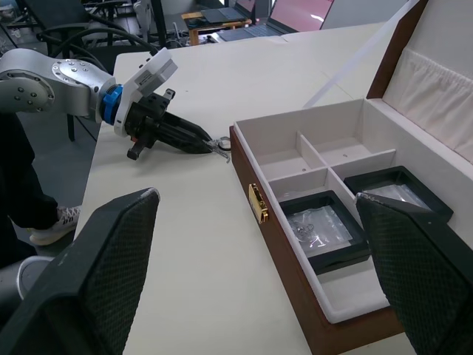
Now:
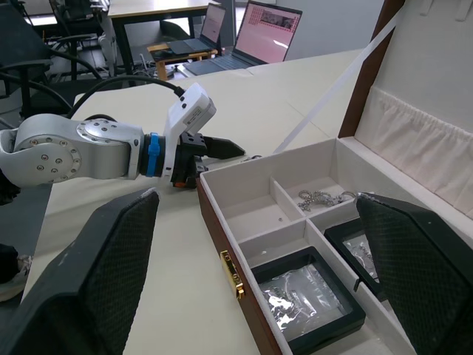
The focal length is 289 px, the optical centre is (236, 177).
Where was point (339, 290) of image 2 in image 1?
[353, 227]
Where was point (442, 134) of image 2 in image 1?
[468, 93]
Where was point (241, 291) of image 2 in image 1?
[265, 215]
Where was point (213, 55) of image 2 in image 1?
[247, 25]
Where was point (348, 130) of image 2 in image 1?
[376, 92]
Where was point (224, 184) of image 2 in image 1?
[254, 133]
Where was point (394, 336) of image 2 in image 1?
hidden
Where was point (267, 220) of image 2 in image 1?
[291, 169]
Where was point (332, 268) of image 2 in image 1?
[348, 210]
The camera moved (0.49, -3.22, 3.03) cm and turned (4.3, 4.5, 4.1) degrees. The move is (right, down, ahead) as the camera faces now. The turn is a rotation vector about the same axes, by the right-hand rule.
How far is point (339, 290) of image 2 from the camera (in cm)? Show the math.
In image 1: (353, 227)
Lens distortion: small
With the camera's turn undone = (353, 227) rotated by (-4.3, -4.5, -4.1) degrees = (333, 240)
Parallax in y = 240 - 290 = -50 px
Pixels from centre = 240 - 177 = 63 px
Depth = (focal length * move down - pixels from centre * move ahead) / parallax = (289 * (-3.22) - 63 * 3.03) / (-50) = (-930.58 - 190.89) / (-50) = -1121.47 / (-50) = 22.4 cm
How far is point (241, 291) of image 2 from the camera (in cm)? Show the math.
In image 1: (265, 215)
Lens distortion: small
With the camera's turn undone = (265, 215) rotated by (-4.3, -4.5, -4.1) degrees = (246, 236)
Parallax in y = 236 - 291 = -55 px
Pixels from centre = 236 - 177 = 59 px
Depth = (focal length * move down - pixels from centre * move ahead) / parallax = (289 * (-3.22) - 59 * 3.03) / (-55) = (-930.58 - 178.77) / (-55) = -1109.35 / (-55) = 20.2 cm
